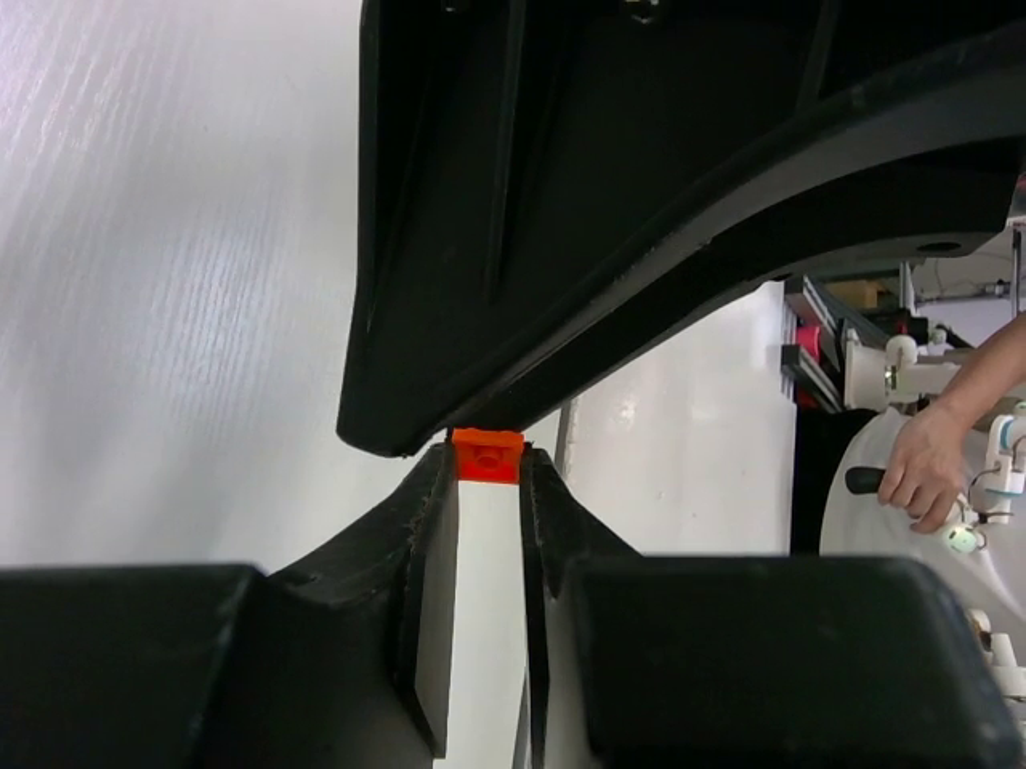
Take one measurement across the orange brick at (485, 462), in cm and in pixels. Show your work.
Real span ≈ 1.2 cm
Edges: (484, 483), (488, 432)
Span in the image = sqrt((488 - 484)^2 + (483 - 432)^2) = 51 px
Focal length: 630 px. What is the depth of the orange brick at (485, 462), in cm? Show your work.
Distance from the camera = focal length * real span / span in the image = 630 * 1.2 / 51 = 14.8 cm
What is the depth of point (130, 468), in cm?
21.8
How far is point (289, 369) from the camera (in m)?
0.27
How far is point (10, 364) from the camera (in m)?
0.19
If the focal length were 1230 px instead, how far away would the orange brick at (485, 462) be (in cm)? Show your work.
Distance from the camera = focal length * real span / span in the image = 1230 * 1.2 / 51 = 28.9 cm
